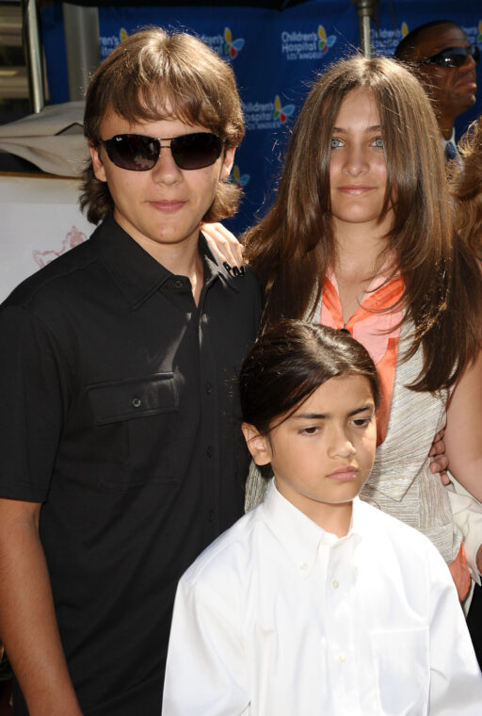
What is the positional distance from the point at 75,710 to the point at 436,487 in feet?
3.53

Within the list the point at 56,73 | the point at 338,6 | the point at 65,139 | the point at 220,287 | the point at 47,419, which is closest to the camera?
the point at 47,419

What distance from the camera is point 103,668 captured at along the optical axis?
186cm

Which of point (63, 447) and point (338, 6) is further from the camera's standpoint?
point (338, 6)

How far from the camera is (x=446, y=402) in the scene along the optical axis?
7.25 feet

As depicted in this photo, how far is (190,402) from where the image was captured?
190 centimetres

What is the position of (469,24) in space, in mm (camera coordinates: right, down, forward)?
(1661, -2428, 6152)

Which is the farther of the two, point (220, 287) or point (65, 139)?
point (65, 139)

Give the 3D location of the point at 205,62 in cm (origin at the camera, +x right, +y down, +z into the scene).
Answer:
(-8, -70, 200)

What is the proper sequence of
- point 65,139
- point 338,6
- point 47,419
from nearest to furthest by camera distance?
point 47,419 < point 65,139 < point 338,6

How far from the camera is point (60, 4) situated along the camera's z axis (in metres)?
4.55

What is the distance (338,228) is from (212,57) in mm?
596

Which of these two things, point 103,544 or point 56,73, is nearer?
point 103,544

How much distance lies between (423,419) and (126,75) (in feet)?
3.64

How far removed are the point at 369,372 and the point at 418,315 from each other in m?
0.40

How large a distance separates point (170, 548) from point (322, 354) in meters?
0.55

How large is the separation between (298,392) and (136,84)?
30.4 inches

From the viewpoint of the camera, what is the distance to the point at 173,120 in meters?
1.90

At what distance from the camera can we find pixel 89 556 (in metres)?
1.84

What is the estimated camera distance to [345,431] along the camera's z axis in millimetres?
1771

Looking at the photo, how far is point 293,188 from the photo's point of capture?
236 cm

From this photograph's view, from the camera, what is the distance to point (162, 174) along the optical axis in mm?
1889

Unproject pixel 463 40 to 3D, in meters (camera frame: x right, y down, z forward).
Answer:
(1.40, -1.99, 5.30)
